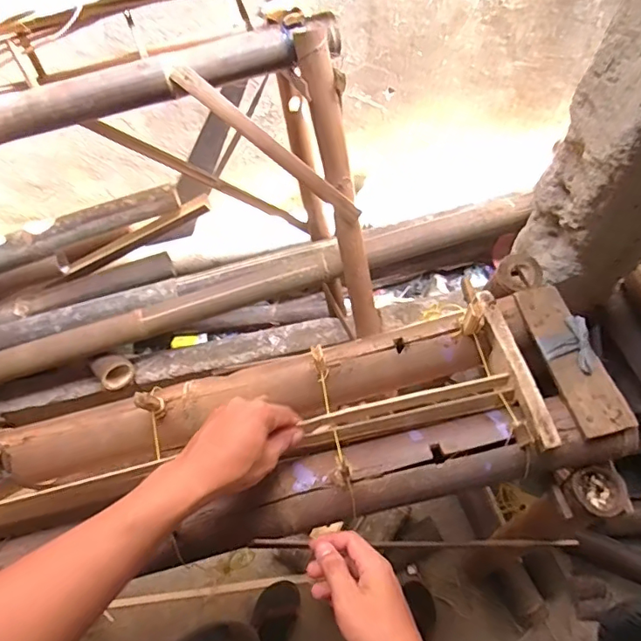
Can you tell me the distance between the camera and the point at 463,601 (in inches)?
50.18

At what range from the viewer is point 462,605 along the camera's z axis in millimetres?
1272

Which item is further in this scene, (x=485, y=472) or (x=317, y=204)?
(x=317, y=204)

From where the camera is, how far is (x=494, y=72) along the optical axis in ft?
4.178

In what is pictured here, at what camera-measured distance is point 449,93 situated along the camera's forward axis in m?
1.311

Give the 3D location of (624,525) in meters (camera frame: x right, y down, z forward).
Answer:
(0.781, 0.525, 1.311)

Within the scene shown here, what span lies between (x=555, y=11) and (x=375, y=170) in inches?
22.44

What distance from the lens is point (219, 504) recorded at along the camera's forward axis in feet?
1.758

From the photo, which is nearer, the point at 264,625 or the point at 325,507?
the point at 325,507

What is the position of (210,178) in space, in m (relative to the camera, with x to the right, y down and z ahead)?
(-0.275, -0.353, 1.270)

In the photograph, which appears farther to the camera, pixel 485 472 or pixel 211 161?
pixel 211 161

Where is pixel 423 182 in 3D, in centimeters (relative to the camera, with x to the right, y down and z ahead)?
(31.9, -42.5, 157.7)

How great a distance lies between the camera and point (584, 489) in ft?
1.853

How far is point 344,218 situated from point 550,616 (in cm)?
112.8

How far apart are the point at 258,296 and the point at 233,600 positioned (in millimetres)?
820

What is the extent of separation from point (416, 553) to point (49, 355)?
3.400 feet

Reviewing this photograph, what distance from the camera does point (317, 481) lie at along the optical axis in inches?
21.16

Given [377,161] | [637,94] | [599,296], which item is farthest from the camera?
[377,161]

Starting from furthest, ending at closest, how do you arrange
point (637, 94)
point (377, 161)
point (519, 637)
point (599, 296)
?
point (377, 161)
point (519, 637)
point (599, 296)
point (637, 94)

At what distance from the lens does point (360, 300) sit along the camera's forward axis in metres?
1.060

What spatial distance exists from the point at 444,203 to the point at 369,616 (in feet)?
4.565

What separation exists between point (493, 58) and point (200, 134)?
29.20 inches

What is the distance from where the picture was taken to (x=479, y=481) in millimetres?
535
